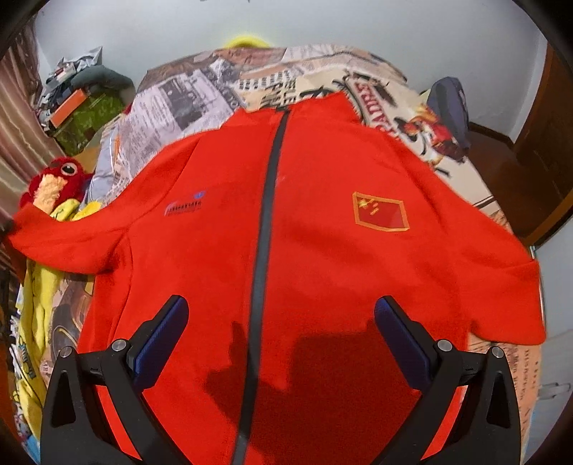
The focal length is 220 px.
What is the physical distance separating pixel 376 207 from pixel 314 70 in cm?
34.4

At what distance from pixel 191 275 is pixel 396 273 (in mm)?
180

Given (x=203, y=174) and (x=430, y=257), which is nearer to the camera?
(x=430, y=257)

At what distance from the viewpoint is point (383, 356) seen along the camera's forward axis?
137 mm

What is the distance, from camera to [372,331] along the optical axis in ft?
0.485

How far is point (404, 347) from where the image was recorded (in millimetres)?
74

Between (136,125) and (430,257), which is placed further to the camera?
(136,125)

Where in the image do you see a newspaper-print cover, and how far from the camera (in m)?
[201,96], 0.383 m

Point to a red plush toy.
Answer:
[53, 182]

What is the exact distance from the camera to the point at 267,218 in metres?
0.193

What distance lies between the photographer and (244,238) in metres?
0.189

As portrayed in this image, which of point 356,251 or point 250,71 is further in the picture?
point 250,71

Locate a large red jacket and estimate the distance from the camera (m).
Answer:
(322, 258), 0.176 m

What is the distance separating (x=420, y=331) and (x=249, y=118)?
366 mm

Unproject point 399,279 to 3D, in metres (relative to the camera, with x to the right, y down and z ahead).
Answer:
(0.100, 0.036, 0.162)

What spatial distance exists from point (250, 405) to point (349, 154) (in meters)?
0.263

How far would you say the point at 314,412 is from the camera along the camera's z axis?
0.124 metres

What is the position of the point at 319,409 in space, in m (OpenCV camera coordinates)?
(0.030, 0.130, 0.125)

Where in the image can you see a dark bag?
(447, 104)

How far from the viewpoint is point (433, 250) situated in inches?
6.73

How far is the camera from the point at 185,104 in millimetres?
380
